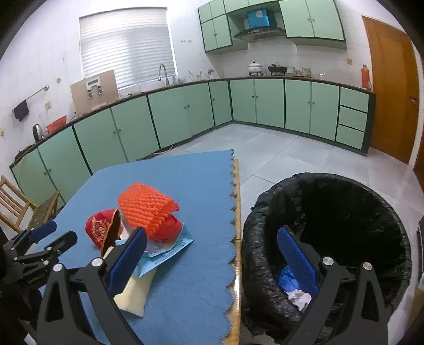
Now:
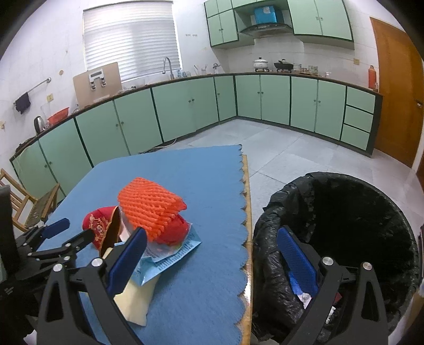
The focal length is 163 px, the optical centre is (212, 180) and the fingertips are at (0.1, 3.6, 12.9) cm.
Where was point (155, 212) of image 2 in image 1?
[151, 212]
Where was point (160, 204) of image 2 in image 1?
[155, 205]
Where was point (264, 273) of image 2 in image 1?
[250, 266]
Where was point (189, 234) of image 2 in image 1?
[182, 233]
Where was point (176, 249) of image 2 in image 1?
[170, 246]
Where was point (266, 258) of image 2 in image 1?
[251, 253]
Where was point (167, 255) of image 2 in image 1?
[162, 251]
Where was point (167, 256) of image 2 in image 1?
[162, 252]
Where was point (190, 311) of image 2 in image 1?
[183, 303]
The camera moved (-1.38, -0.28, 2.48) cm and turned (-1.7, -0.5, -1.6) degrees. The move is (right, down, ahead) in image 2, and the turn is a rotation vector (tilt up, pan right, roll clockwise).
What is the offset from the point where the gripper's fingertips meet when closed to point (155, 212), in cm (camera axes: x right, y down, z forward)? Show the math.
Match in image 1: (151, 212)
Lens distortion: small
With the camera's turn undone = (151, 212) rotated by (1.7, 0.5, 1.6) degrees = (152, 205)
Shift in y = 205 − 212 = -7 px, too small to triangulate
Depth by eye ≈ 17.6 cm
Right of the camera ≈ -6.4 cm
Down from the camera ≈ 3.6 cm
Offset = (right, down, depth) − fingertips = (-6.4, 3.6, 17.6) − (0.1, 3.6, 12.9) = (-6.5, 0.0, 4.7) cm
Between the fingers? no
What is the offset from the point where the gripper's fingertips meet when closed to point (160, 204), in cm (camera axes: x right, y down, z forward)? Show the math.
Match in image 1: (155, 205)
Lens distortion: small
With the camera's turn undone = (155, 205) rotated by (1.7, 0.5, 1.6) degrees = (156, 198)
Shift in y = 198 − 204 = -6 px, too small to triangulate
Depth by eye ≈ 18.0 cm
Right of the camera ≈ -6.0 cm
Down from the camera ≈ 2.8 cm
Offset = (right, down, depth) − fingertips = (-6.0, 2.8, 18.0) − (0.1, 3.6, 12.9) = (-6.1, -0.8, 5.1) cm
Between the fingers? no
